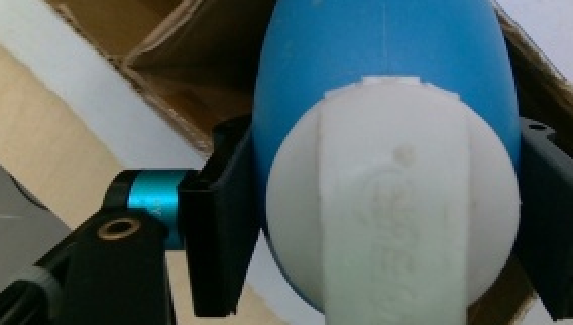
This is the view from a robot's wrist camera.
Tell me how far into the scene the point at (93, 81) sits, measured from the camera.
The camera is 32.4 cm from the point at (93, 81).

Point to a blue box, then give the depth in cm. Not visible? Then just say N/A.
N/A

